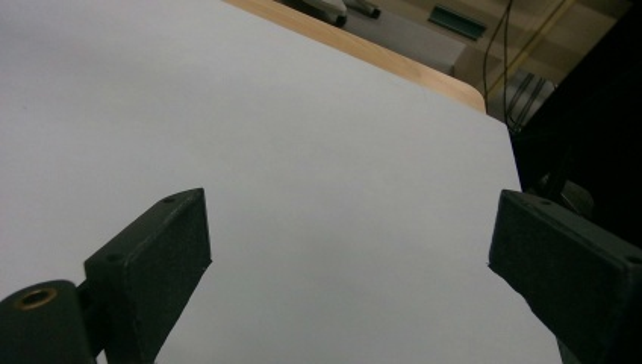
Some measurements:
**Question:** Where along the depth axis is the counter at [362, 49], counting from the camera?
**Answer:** It's 390 millimetres away.

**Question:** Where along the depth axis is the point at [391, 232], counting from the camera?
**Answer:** It's 215 millimetres away.

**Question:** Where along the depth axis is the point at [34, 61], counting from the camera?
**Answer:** It's 219 millimetres away.

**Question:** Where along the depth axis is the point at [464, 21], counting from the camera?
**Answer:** It's 1086 millimetres away.

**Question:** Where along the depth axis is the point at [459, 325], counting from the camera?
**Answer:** It's 187 millimetres away.

